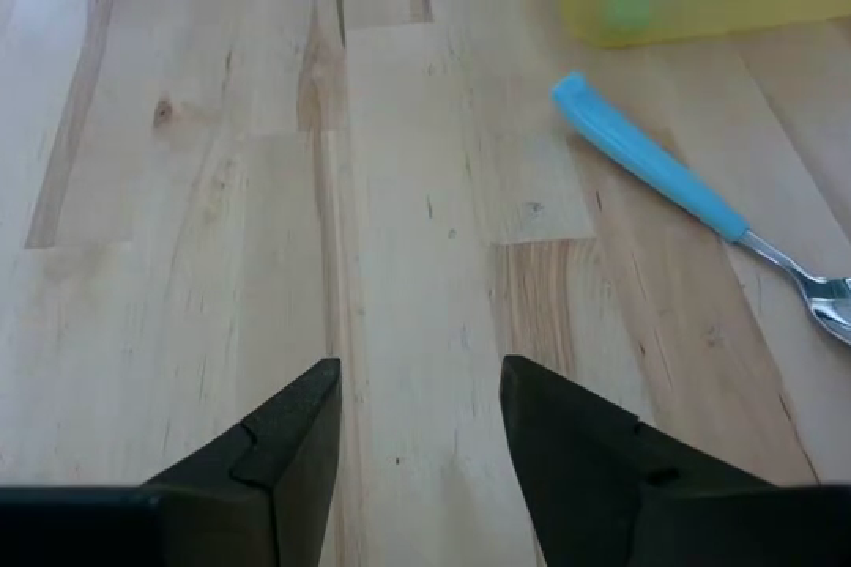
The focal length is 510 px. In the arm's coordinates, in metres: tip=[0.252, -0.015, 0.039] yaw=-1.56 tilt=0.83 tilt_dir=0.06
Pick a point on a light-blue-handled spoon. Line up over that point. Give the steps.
Light-blue-handled spoon: at (839, 298)
Going straight down, the gripper lands at: (419, 431)
Error right in the picture ≈ 0.135 m
Error up in the picture ≈ 0.039 m
Picture right, in the arm's axes = (cos(yaw), sin(yaw)) = (cos(-1.56), sin(-1.56)) = (0.011, -1.000)
Picture up, in the arm's axes = (-sin(yaw), cos(yaw)) = (1.000, 0.011)
Move = error right × picture right + error up × picture up = 0.135 × (0.011, -1.000) + 0.039 × (1.000, 0.011) = (0.040, -0.135) m
Target = tip + move = (0.252, -0.015) + (0.040, -0.135) = (0.292, -0.150) m
Length of the move = √(0.040² + (-0.135)²) = 0.141 m
Lined up already (within 0.02 m)? 0.141 ≥ 0.02, so no
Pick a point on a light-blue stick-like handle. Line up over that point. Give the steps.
Light-blue stick-like handle: at (594, 117)
Going straight down, the gripper lands at: (419, 431)
Error right in the picture ≈ 0.071 m
Error up in the picture ≈ 0.115 m
Picture right, in the arm's axes = (cos(yaw), sin(yaw)) = (cos(-1.56), sin(-1.56)) = (0.011, -1.000)
Picture up, in the arm's axes = (-sin(yaw), cos(yaw)) = (1.000, 0.011)
Move = error right × picture right + error up × picture up = 0.071 × (0.011, -1.000) + 0.115 × (1.000, 0.011) = (0.116, -0.070) m
Target = tip + move = (0.252, -0.015) + (0.116, -0.070) = (0.368, -0.085) m
Length of the move = √(0.116² + (-0.070)²) = 0.135 m
Lined up already (within 0.02 m)? 0.135 ≥ 0.02, so no
